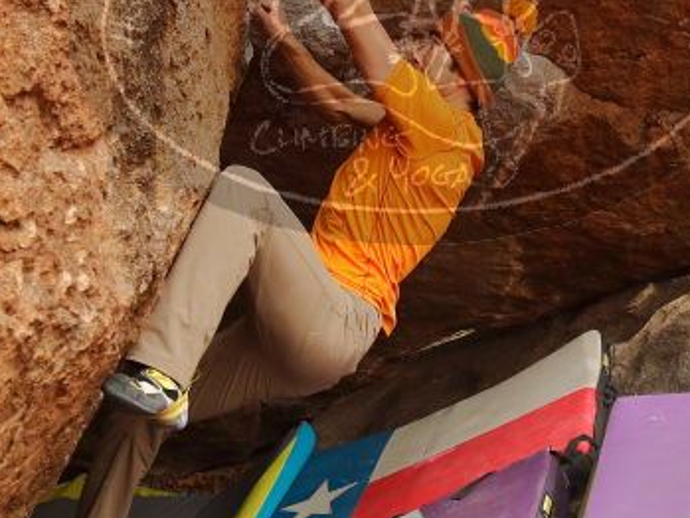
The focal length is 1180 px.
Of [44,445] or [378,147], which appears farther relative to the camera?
[378,147]

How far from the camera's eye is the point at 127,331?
227cm

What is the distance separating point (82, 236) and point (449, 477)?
1.40 m

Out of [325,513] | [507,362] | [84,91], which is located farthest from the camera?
[507,362]

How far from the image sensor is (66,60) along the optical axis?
1.97 meters

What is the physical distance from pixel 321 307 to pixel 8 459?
3.15ft

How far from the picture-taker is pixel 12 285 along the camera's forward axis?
1.88 m

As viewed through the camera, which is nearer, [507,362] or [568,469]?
[568,469]

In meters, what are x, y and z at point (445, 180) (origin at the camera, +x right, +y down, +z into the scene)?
(0.27, -0.21, 3.11)

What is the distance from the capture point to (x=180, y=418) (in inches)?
96.3

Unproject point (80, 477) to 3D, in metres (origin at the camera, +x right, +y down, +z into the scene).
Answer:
(-0.89, 0.74, 4.05)

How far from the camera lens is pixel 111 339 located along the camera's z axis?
219 centimetres

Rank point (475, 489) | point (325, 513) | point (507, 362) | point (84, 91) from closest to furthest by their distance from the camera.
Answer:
1. point (84, 91)
2. point (475, 489)
3. point (325, 513)
4. point (507, 362)

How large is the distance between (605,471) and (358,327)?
2.30 ft

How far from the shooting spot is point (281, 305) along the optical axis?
9.24ft

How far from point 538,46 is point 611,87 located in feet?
0.82

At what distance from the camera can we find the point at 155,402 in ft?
7.66

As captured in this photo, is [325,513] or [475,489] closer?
[475,489]

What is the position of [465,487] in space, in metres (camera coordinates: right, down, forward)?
(0.29, 0.55, 2.84)

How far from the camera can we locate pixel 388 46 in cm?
291

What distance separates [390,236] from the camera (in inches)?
124

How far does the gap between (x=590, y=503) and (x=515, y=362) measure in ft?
5.59

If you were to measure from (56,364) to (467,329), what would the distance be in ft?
8.60
